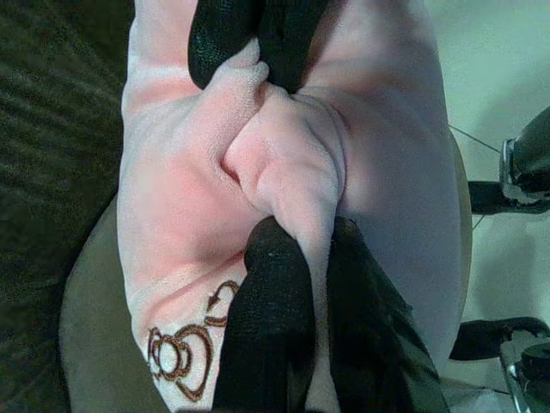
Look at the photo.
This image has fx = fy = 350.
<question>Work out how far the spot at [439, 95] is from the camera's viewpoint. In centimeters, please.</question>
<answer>13.4 cm</answer>
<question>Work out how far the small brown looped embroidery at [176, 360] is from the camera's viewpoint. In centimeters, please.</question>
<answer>10.7 cm</answer>
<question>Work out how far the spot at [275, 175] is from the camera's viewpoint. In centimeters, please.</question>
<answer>8.2 cm</answer>
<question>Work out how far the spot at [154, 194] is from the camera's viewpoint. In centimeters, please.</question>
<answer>11.7 cm</answer>
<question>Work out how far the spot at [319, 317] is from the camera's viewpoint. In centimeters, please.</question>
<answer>7.0 cm</answer>
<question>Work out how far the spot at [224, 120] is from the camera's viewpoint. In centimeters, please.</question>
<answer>9.4 cm</answer>
